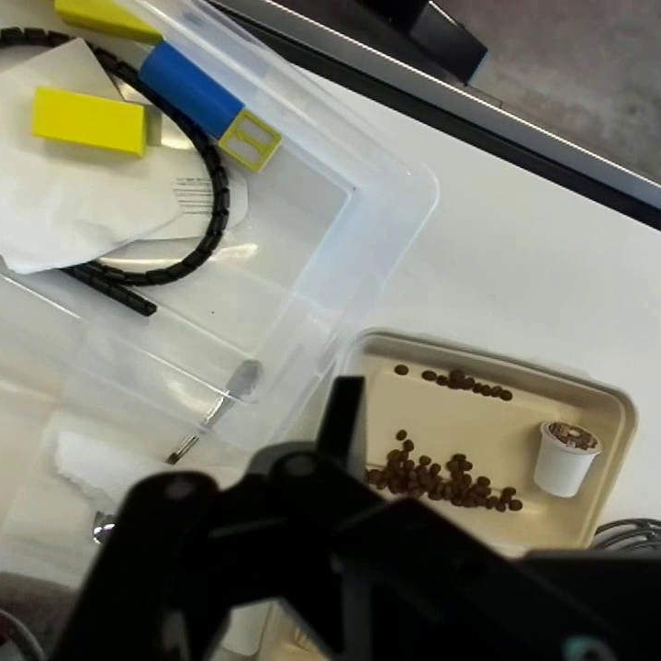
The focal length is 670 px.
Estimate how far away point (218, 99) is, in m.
0.42
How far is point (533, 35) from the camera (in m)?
1.35
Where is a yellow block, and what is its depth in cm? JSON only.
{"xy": [76, 117], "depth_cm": 41.1}
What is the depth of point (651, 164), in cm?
146.3
